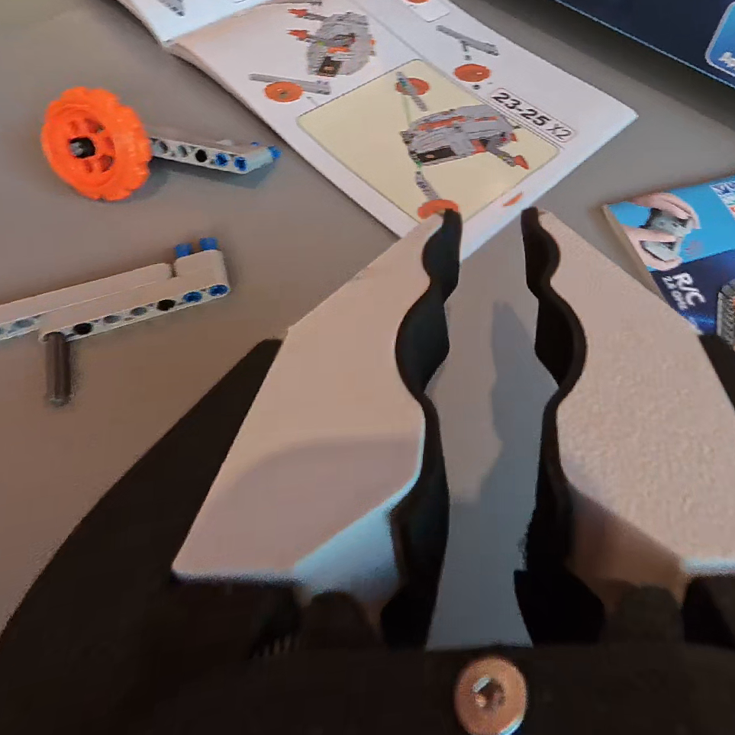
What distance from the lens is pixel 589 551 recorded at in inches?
2.82

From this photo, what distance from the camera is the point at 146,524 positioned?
7.9cm

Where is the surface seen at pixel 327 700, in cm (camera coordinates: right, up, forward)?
(-0.2, -2.6, 5.7)

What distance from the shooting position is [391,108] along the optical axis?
0.260 m

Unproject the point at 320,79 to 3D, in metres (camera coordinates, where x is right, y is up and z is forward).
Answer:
(-0.020, 0.129, 0.266)

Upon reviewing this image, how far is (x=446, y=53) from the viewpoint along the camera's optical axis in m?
0.276

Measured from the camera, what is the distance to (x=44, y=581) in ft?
0.247

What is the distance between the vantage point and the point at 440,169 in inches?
9.46

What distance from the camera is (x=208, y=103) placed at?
274 millimetres

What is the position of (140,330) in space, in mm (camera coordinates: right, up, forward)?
(-69, 15, 219)

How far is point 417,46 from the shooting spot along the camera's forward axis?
278 millimetres

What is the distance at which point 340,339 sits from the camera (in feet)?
0.324
